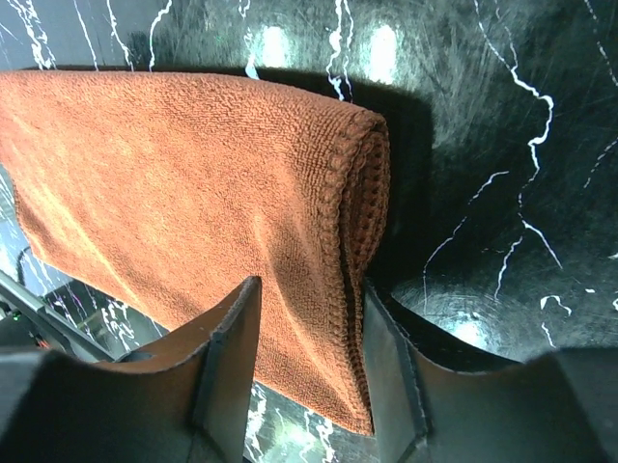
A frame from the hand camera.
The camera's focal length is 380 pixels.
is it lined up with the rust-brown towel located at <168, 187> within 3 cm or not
No.
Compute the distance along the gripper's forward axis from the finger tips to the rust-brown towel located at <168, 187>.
4.3 cm.
